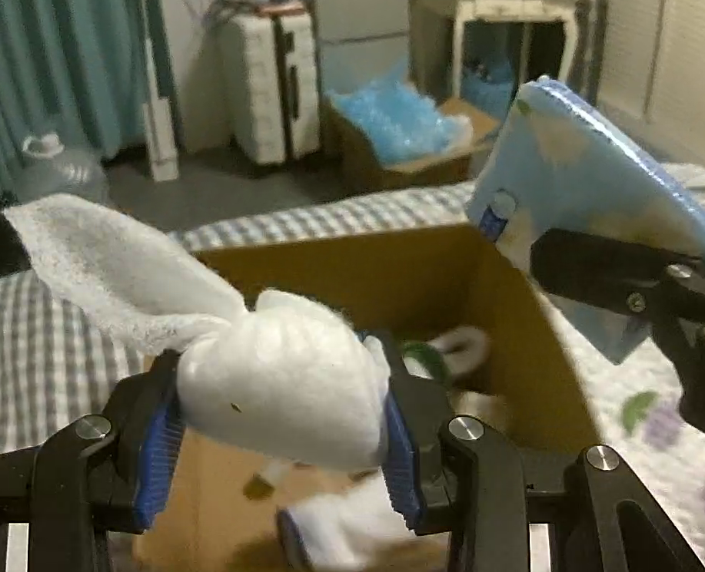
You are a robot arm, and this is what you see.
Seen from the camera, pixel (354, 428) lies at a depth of 0.09 m.
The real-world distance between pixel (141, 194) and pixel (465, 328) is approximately 1.72 m.
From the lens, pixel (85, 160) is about 1.27 m away.
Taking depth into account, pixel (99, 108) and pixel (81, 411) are 1.86 m apart.
